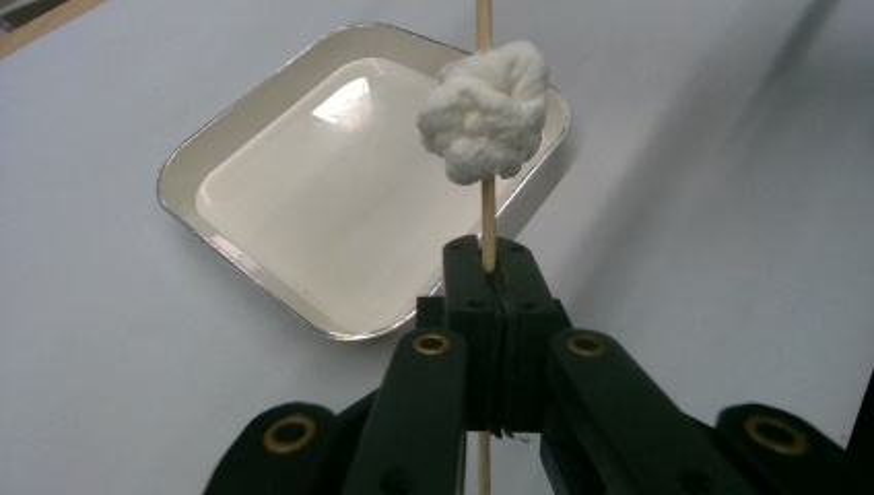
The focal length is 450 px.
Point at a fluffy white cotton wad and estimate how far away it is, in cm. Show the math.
Location: (483, 112)
Edges: (469, 56), (507, 176)
Size in pixels = sqrt((507 - 469)**2 + (176 - 56)**2) = 126 px
Physical size ~ 2.5 cm
Distance from the camera = focal length * physical size / size in pixels = 450 * 2.5 / 126 = 8.9 cm
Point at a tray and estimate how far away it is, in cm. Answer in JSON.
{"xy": [308, 186], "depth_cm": 21.0}
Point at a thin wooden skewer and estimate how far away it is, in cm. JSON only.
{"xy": [487, 260], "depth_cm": 9.8}
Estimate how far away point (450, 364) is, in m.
0.07
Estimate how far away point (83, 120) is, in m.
0.26
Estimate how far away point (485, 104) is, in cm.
8.4
